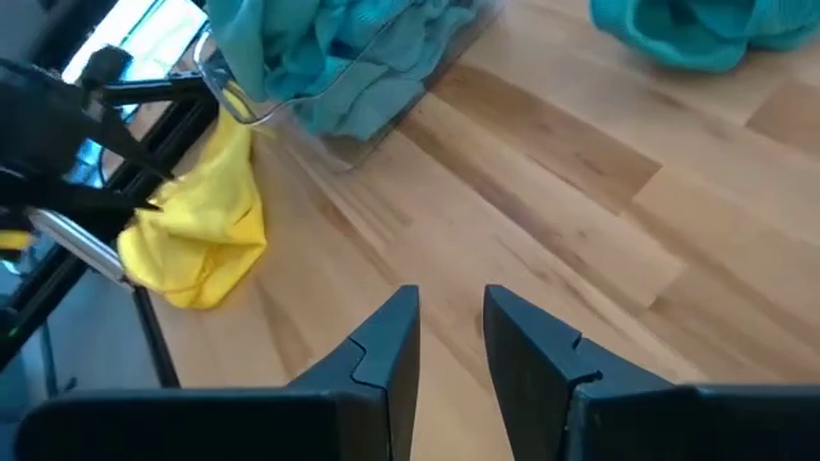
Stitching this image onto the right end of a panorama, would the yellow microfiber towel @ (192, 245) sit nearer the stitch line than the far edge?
yes

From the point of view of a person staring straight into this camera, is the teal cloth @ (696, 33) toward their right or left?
left

